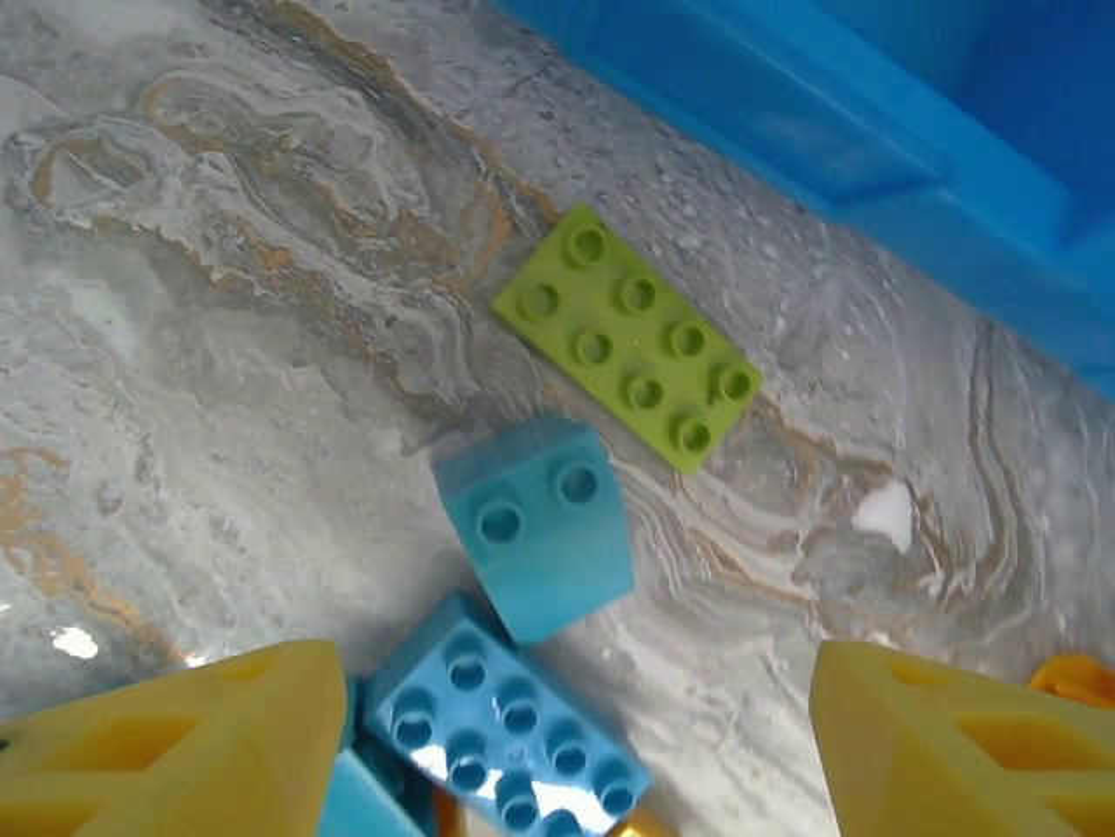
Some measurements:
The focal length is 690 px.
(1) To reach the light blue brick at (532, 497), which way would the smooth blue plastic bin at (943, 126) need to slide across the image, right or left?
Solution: left
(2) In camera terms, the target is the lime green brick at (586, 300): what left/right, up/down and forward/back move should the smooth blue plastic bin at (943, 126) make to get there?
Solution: left by 6.2 cm, down by 2.5 cm and forward by 3.6 cm
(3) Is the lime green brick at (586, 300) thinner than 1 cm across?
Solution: no
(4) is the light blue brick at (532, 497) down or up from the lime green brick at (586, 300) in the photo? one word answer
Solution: down
